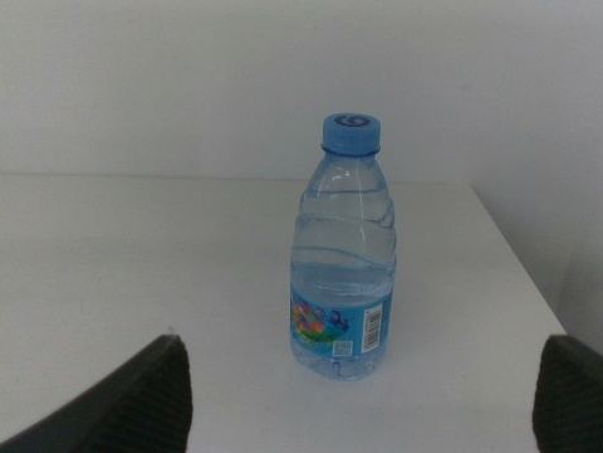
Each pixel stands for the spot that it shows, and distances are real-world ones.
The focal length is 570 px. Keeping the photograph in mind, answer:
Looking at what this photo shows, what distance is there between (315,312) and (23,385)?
7.30 inches

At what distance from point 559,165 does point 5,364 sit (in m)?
0.57

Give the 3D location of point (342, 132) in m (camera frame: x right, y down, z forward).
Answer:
(0.021, -0.049, 0.296)

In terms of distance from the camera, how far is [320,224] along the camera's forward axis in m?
0.33

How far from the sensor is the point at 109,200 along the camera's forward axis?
0.59 meters

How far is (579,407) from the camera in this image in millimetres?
97

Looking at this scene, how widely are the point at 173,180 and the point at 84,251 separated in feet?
0.54

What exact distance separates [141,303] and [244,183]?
23.9 cm

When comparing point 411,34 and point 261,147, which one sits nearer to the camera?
point 411,34

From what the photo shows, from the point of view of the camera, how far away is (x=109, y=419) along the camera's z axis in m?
0.09

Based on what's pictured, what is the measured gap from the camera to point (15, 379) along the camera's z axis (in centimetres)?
36.1

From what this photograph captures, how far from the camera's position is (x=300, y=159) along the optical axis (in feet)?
2.06

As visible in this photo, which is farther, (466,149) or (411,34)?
(466,149)

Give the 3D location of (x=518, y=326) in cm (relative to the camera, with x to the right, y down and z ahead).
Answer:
(16.3, 7.5, 42.2)

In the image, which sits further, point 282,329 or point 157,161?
point 157,161

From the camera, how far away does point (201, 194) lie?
2.012 feet

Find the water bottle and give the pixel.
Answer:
(344, 266)

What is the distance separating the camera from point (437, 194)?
63.8 centimetres
